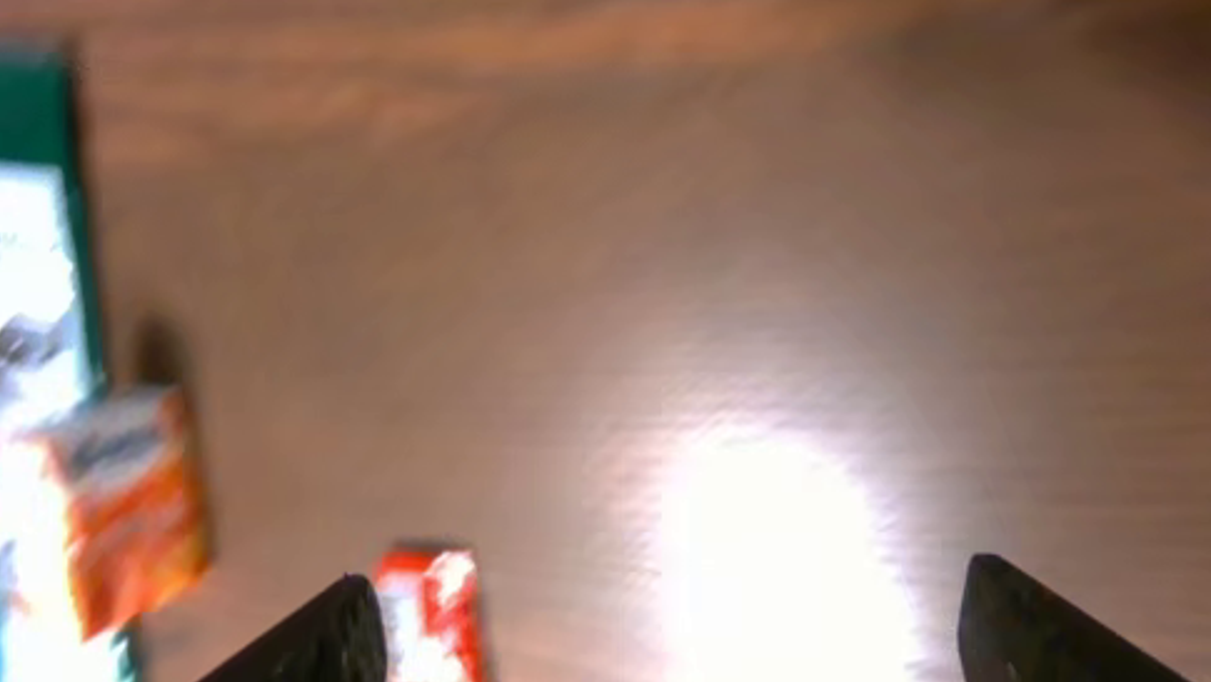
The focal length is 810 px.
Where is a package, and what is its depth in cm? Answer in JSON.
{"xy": [98, 465], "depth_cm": 26.2}
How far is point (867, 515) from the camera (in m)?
0.210
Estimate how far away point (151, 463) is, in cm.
27.9
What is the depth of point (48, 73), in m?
0.274
